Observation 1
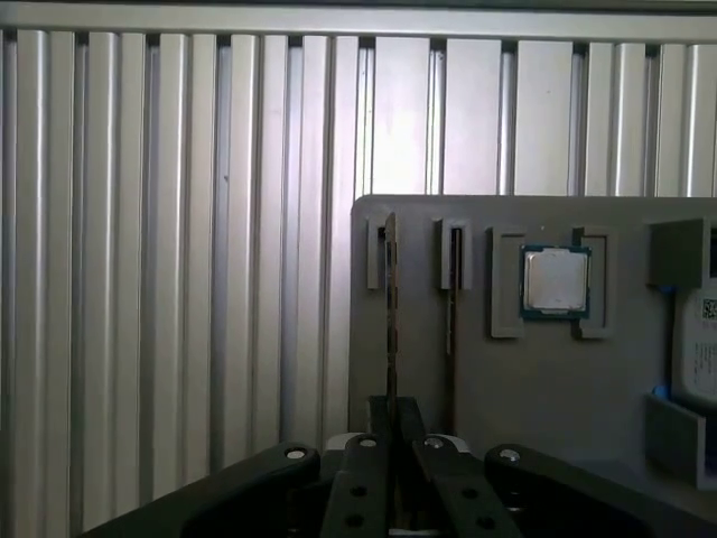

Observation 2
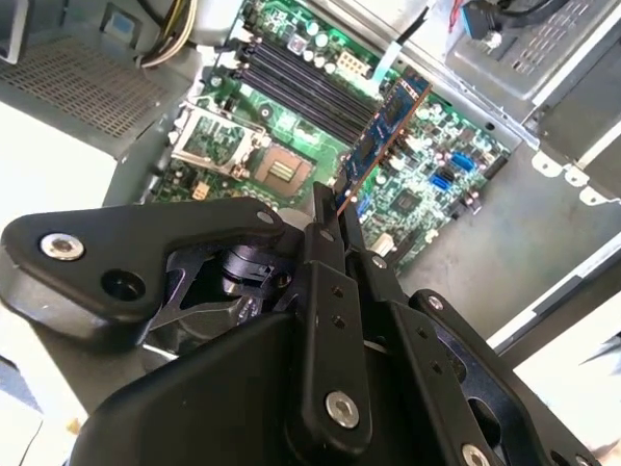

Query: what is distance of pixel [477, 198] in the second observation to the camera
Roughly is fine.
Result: about 36 centimeters
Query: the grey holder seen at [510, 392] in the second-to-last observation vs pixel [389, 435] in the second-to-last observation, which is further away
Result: the grey holder seen at [510, 392] in the second-to-last observation
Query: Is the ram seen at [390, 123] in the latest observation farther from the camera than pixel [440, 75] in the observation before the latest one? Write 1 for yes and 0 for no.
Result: 0
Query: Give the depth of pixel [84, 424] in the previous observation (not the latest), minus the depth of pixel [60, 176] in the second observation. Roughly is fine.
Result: 5 centimeters
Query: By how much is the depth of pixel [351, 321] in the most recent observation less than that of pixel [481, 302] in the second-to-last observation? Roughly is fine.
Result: 15 centimeters
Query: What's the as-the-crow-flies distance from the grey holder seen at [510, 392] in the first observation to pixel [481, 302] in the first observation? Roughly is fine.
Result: about 5 centimeters
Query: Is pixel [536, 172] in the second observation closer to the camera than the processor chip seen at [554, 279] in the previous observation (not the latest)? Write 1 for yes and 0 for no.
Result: 0
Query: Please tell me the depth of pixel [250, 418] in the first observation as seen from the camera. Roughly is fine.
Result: about 25 centimeters
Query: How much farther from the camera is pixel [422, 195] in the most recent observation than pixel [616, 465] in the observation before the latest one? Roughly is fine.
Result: 13 centimeters
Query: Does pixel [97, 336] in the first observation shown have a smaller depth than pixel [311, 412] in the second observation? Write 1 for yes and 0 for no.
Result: 0
